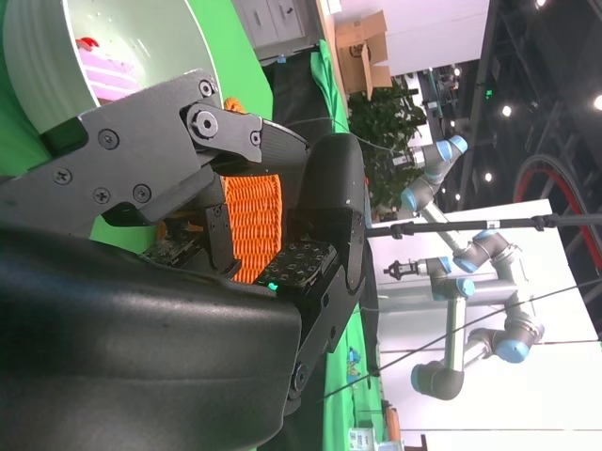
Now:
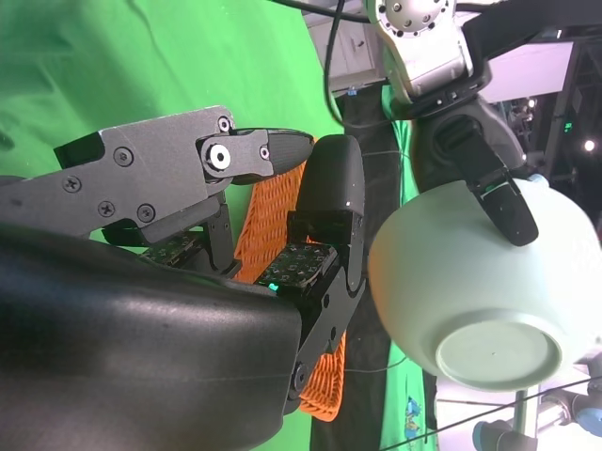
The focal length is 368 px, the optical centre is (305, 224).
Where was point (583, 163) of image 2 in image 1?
[502, 127]
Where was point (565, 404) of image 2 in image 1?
[487, 340]
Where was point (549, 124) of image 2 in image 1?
[473, 91]
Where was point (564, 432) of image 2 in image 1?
[487, 364]
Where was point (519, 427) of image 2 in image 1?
[449, 363]
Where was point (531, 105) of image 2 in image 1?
[457, 74]
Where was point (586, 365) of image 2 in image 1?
[503, 304]
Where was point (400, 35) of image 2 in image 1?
out of view
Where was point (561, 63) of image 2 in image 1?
[478, 32]
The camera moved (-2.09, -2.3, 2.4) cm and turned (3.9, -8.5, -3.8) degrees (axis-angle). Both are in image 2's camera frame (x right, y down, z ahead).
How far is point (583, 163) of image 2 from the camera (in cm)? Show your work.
In image 1: (502, 127)
Lens distortion: small
With the camera's turn undone = (502, 127) rotated by (-3.9, 8.5, 3.8) degrees = (581, 161)
Parallax in x = 581 - 583 = -2 px, too small to triangulate
Estimated depth ≈ 488.9 cm
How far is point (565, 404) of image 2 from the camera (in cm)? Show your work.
In image 1: (487, 340)
Lens distortion: small
With the camera's turn undone = (487, 340) rotated by (-3.9, 8.5, 3.8) degrees = (557, 396)
Parallax in x = 557 - 565 = -8 px, too small to triangulate
Estimated depth ≈ 138.8 cm
